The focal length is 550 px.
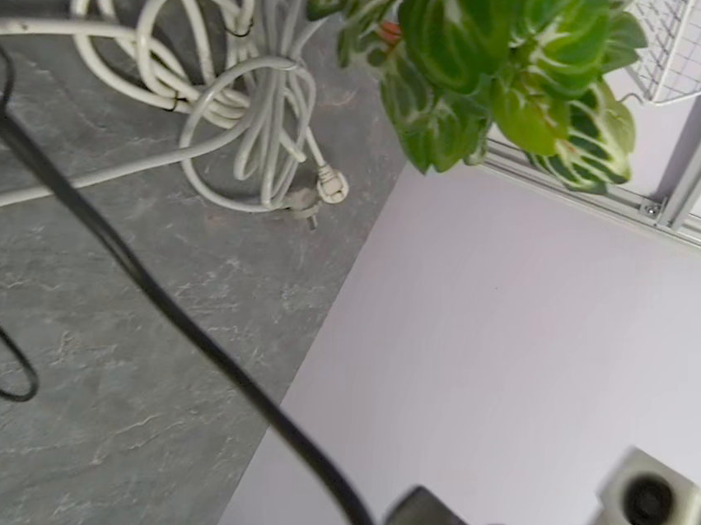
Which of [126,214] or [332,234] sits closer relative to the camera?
[126,214]

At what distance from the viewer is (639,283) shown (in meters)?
0.728

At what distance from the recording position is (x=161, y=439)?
21.88 inches

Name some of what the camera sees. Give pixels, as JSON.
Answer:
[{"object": "coiled white cord", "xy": [224, 84]}, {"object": "thin black cable", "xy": [189, 318]}]

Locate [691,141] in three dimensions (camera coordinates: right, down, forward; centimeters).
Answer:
(40.6, -13.5, 59.3)

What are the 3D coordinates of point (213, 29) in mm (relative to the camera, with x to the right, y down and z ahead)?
(-91, -154, 412)

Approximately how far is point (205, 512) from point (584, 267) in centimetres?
56.4

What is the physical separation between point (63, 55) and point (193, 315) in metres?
0.242

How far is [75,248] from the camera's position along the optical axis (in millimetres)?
395

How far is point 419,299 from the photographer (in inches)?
31.69

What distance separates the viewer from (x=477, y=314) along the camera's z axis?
0.777 m

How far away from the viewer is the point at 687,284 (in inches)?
27.89

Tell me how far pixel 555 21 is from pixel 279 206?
0.394 m

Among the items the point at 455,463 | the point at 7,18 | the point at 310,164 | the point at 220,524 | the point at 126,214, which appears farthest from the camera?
the point at 220,524

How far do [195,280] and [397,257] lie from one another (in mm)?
382

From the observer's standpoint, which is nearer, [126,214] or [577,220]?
[126,214]

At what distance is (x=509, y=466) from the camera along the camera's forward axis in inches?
27.93

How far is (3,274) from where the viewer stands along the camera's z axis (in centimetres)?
36.2
